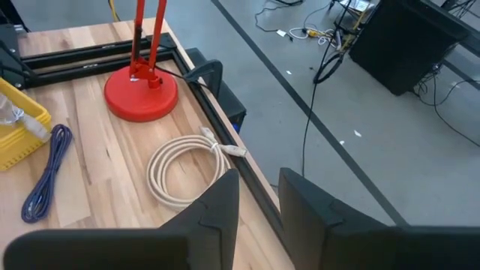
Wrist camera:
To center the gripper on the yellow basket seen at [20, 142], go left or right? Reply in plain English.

To line up with the yellow basket, the gripper must shift left.

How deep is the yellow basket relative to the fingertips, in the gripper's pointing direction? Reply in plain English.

Looking down the gripper's axis, the fingertips are behind the yellow basket by 256 mm.

